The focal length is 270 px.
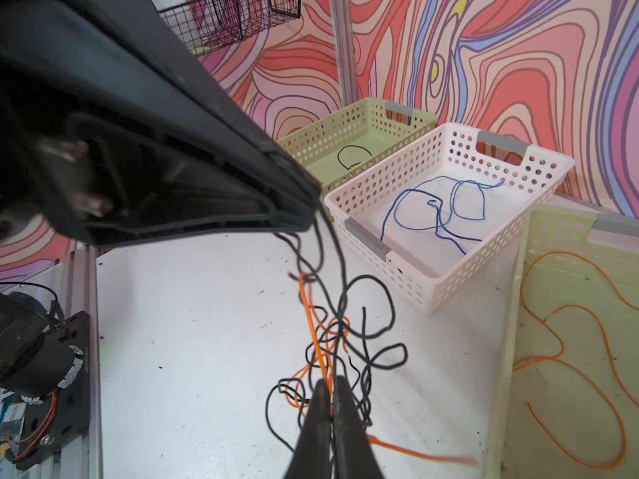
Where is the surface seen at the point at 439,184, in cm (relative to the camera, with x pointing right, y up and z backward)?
(22.5, 9.6, -49.4)

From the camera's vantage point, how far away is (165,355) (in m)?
0.38

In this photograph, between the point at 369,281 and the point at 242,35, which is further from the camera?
the point at 242,35

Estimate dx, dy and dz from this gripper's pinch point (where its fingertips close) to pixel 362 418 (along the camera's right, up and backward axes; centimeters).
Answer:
(4.4, -12.5, -18.6)

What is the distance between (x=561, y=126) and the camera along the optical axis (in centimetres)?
41.8

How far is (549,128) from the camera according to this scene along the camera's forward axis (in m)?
0.43

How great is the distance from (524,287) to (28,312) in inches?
23.48

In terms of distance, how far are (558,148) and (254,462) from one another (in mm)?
606

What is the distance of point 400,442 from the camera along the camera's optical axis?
26.1 centimetres

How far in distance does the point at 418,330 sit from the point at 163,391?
1.078ft

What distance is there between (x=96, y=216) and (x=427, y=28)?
64.9cm

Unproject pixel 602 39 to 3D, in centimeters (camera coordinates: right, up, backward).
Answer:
(37.6, 24.8, -34.4)

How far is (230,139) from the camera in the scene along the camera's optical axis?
7.5 centimetres

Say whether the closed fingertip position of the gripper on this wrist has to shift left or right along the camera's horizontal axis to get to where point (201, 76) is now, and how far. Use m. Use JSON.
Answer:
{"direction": "left", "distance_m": 0.036}

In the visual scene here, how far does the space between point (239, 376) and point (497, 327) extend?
0.32 m

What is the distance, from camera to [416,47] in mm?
561

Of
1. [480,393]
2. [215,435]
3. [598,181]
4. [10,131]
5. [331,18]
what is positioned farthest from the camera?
[331,18]

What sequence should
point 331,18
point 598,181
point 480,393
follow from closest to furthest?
point 480,393
point 598,181
point 331,18

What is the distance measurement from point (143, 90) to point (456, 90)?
2.028 feet

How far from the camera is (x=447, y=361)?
0.30m

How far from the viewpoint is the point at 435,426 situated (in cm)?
26.3

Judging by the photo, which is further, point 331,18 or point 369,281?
point 331,18

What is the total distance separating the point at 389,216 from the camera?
1.533 ft

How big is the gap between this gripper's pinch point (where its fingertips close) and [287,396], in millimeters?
249

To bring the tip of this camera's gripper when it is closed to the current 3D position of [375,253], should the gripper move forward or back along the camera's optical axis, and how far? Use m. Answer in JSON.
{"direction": "forward", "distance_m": 0.235}

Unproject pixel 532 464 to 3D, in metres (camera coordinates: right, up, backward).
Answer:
(0.185, -0.183, -0.228)

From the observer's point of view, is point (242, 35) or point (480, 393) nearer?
point (480, 393)
